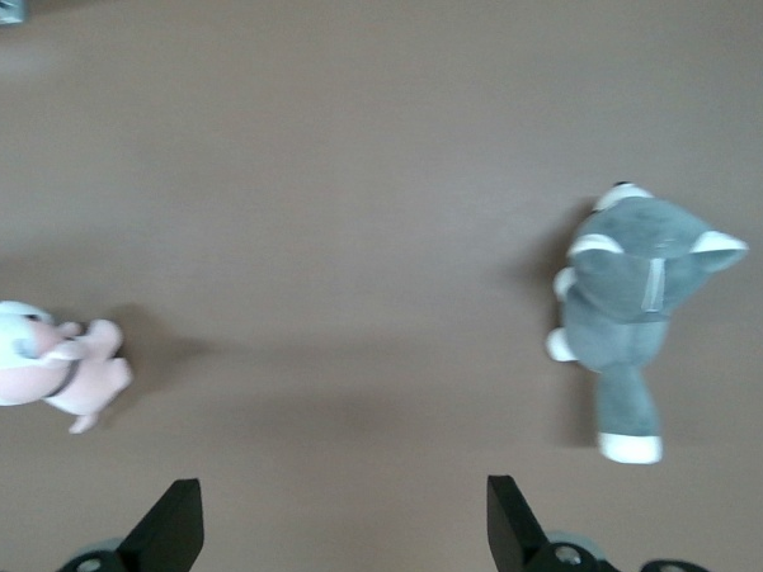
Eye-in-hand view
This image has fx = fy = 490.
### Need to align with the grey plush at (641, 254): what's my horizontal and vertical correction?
Right by 24.0cm; up by 7.4cm

